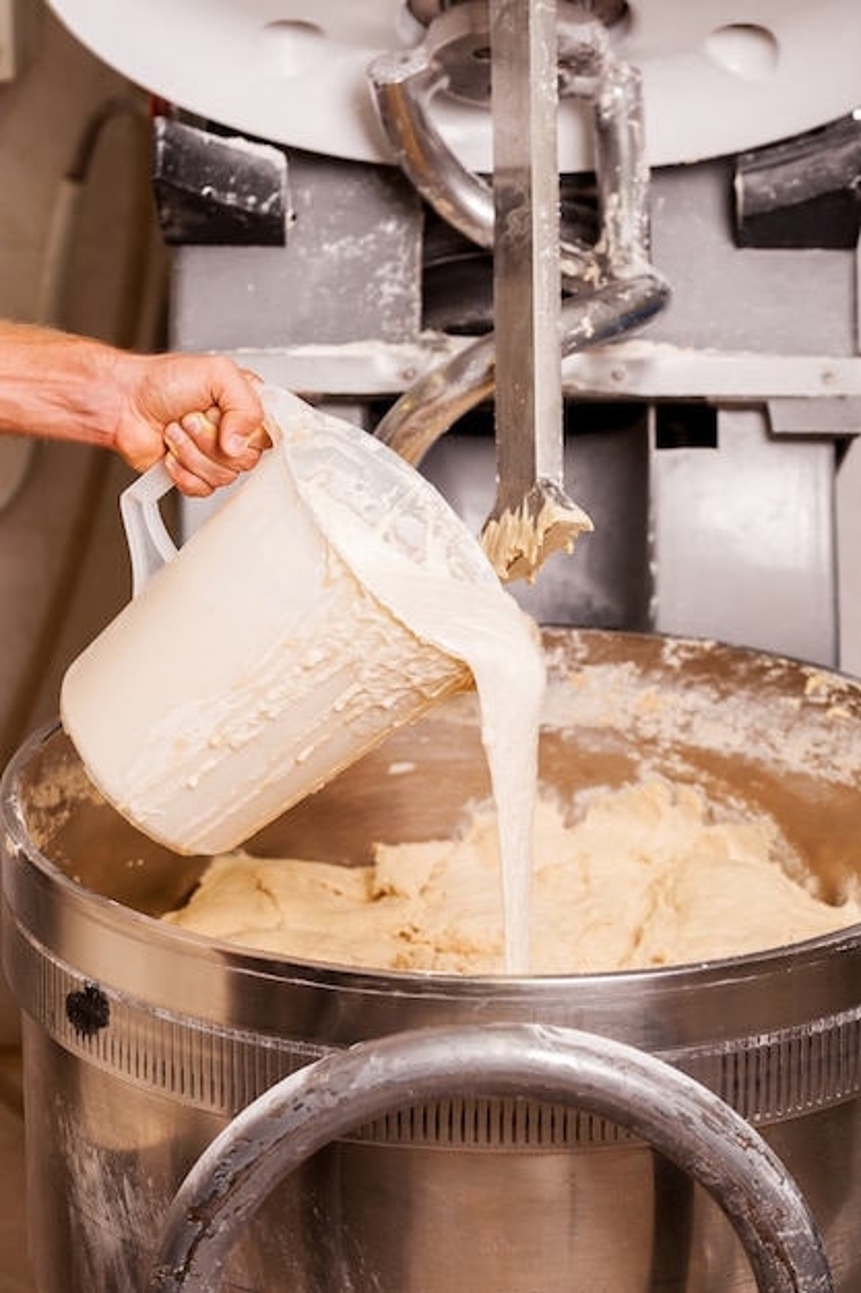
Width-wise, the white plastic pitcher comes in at 19.5 cm.
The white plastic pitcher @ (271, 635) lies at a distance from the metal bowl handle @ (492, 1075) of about 28.2 cm.
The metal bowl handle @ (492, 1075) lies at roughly 110.5 cm from the camera.
